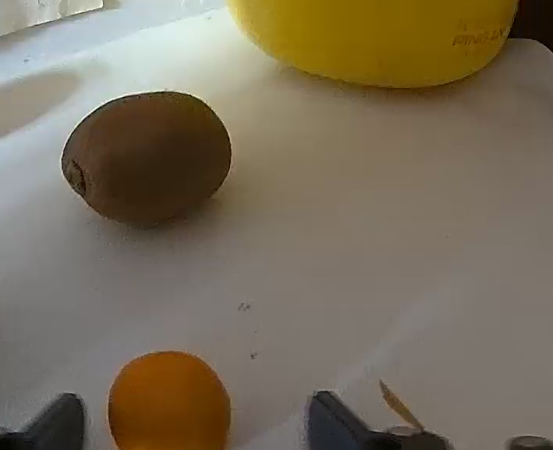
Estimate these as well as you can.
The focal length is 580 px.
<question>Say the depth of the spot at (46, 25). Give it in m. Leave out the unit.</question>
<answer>0.333</answer>
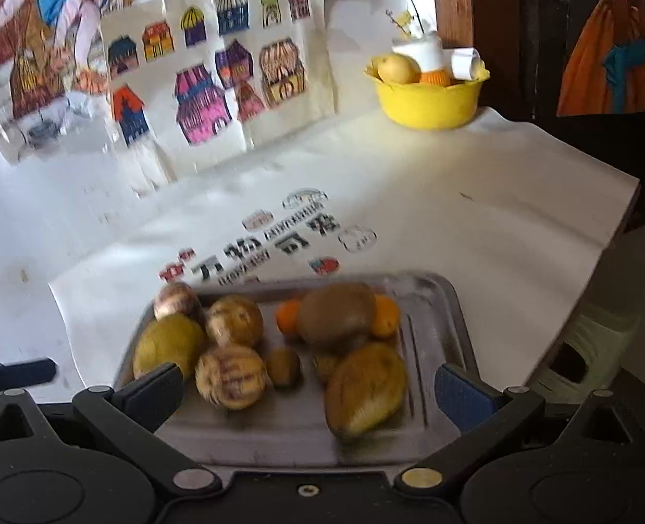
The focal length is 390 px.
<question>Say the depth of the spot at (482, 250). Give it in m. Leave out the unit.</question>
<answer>0.395</answer>
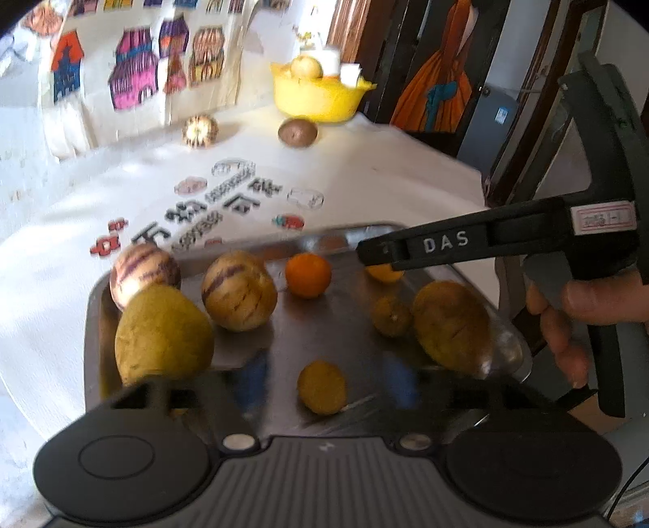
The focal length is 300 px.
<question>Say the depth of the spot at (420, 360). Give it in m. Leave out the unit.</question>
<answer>0.204</answer>
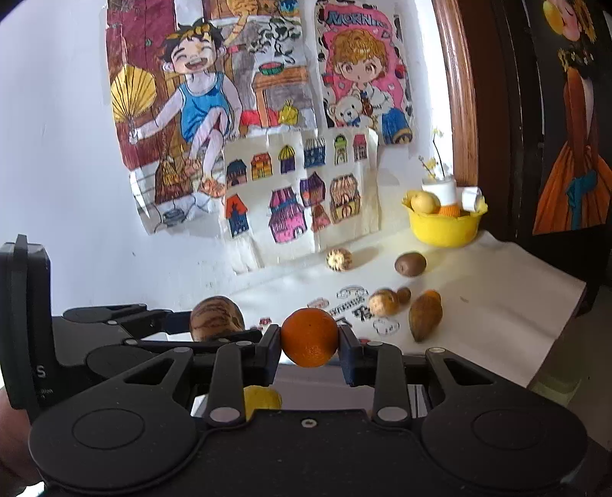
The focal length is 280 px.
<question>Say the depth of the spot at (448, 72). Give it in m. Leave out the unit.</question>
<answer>0.535</answer>
